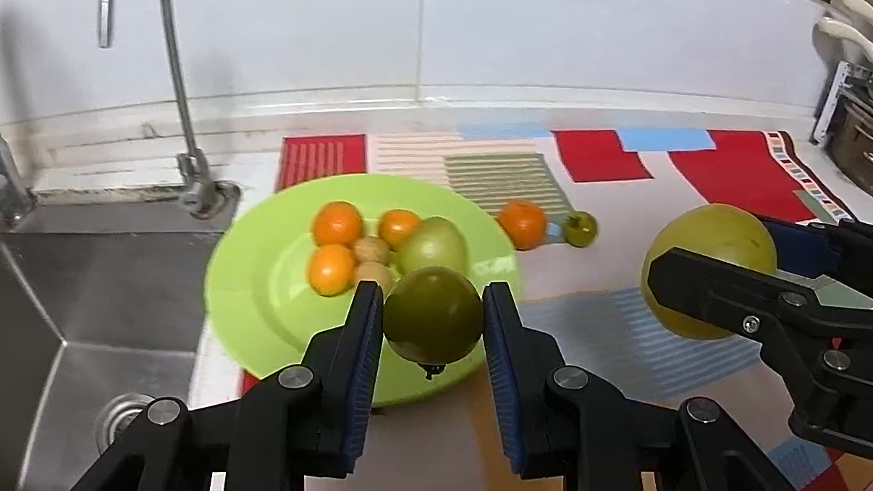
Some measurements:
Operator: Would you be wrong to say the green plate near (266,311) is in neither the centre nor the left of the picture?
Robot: Yes.
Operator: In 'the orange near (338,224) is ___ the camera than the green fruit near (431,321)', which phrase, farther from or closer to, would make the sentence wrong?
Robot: Closer to.
